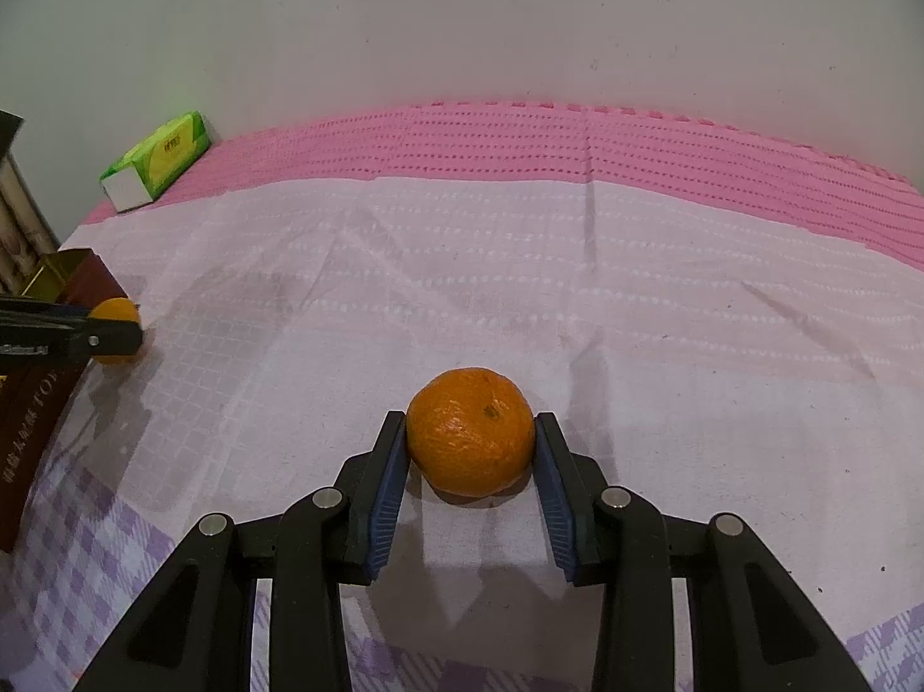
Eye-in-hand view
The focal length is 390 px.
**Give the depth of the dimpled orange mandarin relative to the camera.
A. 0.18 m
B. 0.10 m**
B

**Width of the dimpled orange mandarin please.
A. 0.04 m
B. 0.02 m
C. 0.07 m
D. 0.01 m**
A

